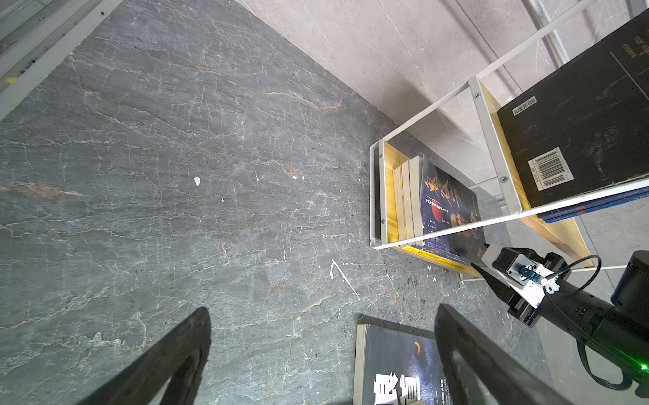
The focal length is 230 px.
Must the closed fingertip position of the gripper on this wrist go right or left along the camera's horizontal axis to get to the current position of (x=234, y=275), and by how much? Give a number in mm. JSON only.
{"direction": "left", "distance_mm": 96}

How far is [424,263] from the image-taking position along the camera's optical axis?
1.454 ft

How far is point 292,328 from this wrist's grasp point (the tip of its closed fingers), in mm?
193

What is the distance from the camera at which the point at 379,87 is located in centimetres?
51.9

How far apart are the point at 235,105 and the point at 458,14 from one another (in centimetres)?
42.8

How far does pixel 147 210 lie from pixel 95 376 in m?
0.12

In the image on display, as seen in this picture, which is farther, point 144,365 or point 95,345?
point 95,345

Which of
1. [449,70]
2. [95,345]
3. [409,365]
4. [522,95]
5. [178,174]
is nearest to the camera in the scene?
[95,345]

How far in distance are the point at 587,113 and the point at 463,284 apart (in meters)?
0.39

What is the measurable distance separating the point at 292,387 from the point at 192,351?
0.690 ft

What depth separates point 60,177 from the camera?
193 mm

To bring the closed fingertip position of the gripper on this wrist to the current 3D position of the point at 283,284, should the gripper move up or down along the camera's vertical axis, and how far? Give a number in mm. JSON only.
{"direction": "down", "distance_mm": 51}

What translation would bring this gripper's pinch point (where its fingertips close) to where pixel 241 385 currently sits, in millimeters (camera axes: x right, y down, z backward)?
(-78, 121, -121)

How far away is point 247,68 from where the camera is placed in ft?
1.16

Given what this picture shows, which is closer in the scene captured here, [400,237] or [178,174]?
[178,174]

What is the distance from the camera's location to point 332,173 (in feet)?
1.25

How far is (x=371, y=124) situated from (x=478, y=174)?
1.551 feet

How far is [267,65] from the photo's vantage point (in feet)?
1.25

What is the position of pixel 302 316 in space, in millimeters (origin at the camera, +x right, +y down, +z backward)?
(-25, 138, -272)

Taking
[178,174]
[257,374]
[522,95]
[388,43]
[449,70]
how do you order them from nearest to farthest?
[257,374]
[178,174]
[522,95]
[388,43]
[449,70]

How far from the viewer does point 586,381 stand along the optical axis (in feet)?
1.96

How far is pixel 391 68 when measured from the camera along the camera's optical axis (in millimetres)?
489

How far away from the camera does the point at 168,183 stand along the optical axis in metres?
0.24

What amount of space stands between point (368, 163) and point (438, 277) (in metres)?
0.26

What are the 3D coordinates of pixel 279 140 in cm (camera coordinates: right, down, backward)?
(-6.7, -7.5, -34.0)

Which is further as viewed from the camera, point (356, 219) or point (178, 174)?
point (356, 219)

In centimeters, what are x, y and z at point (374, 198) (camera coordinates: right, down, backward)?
(9.3, 0.8, -41.9)
